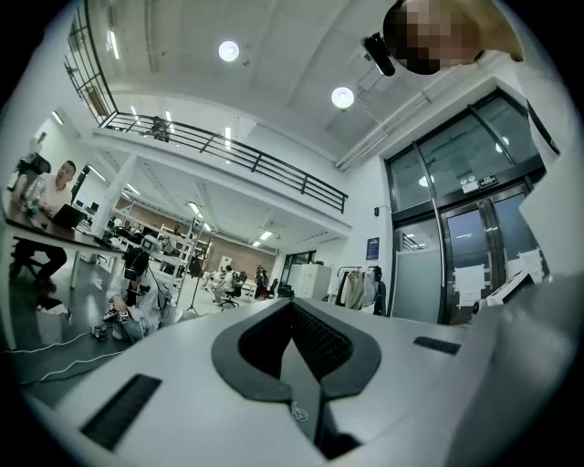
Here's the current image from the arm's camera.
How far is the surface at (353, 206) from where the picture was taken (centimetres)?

360.9 centimetres.

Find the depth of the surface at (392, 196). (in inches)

112.1 inches.

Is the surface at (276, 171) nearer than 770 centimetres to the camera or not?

Yes.

